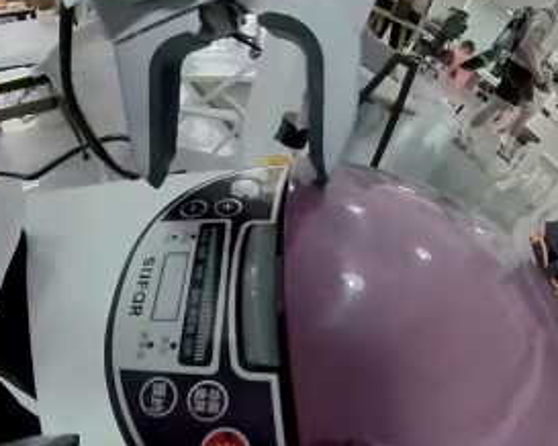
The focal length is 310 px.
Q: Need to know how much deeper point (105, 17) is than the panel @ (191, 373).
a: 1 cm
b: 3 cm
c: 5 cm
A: b
